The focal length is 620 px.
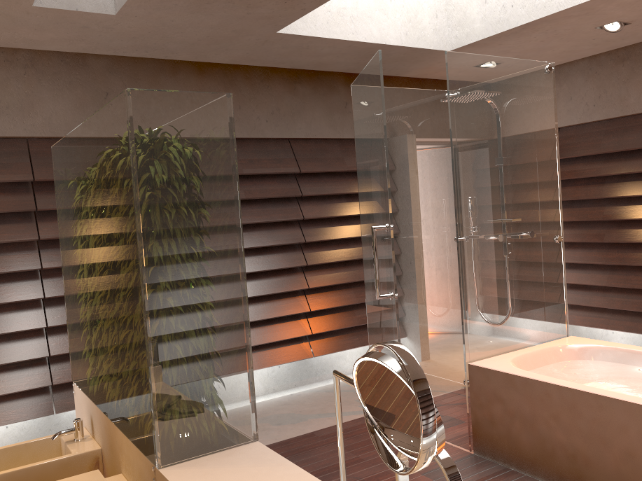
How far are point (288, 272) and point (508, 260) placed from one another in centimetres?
201

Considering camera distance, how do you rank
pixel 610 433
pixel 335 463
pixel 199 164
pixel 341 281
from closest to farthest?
pixel 199 164 < pixel 610 433 < pixel 335 463 < pixel 341 281

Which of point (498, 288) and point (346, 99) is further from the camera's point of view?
point (346, 99)

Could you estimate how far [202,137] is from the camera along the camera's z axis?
2.05 m

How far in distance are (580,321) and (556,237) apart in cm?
210

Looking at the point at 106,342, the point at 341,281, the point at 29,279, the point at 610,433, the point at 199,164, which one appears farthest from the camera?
the point at 341,281

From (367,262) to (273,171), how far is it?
4.37 feet

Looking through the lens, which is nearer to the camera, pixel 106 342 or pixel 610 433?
pixel 106 342

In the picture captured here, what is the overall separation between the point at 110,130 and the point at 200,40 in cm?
196

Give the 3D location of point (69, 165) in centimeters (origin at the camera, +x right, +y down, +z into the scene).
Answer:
(-112, -33, 279)

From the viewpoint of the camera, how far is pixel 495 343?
3.52 metres

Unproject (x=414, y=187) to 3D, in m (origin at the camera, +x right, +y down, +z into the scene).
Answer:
(0.66, -0.37, 4.35)

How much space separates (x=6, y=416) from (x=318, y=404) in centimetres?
203

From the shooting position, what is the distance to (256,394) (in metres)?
5.03

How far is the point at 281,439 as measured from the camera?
3.85 m

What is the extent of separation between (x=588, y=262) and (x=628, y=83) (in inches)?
60.6

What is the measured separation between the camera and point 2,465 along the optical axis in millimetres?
2811

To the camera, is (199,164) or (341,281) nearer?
(199,164)

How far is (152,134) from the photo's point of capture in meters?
1.97

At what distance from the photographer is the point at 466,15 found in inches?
173

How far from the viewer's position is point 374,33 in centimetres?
420

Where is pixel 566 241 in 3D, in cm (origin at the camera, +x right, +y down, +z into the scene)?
(223, 1, 559)

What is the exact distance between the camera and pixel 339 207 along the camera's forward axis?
5.27 m
